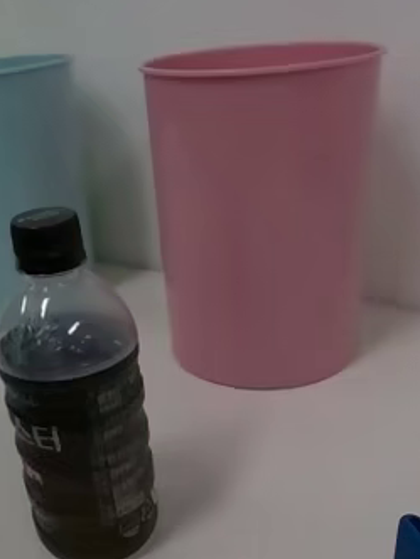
Input: Find the difference in distance from the camera, point (x=152, y=447) versus point (x=49, y=253).
Output: Around 149 mm.
Input: Is point (x=96, y=521) out past 100 mm from the camera?
Output: Yep.
Input: Please compute the straight-line distance between point (x=49, y=253) and point (x=152, y=447).
Output: Around 195 mm.
Input: distance from camera to point (x=247, y=204)?
Output: Around 438 mm.
